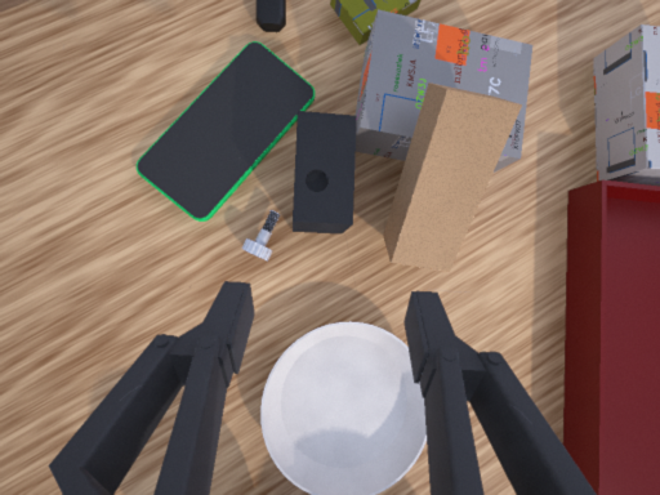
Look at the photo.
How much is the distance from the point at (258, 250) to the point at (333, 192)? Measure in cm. 7.8 cm
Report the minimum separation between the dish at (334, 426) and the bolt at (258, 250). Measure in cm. 6.7 cm
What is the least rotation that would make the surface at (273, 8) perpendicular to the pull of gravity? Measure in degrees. 2°
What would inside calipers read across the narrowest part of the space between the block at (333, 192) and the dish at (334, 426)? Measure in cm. 7.4 cm
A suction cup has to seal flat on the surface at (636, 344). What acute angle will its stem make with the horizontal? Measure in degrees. 90°
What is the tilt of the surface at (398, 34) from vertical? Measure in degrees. 90°
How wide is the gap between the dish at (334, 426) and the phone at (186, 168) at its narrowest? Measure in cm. 12.6 cm
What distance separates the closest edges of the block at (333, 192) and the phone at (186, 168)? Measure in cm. 1.2 cm
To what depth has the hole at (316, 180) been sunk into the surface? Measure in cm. 0.6 cm
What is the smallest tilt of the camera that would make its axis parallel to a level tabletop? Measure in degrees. 83°
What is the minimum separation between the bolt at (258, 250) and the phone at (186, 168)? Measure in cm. 3.6 cm
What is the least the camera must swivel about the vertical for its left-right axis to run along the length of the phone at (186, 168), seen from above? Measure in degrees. 51°
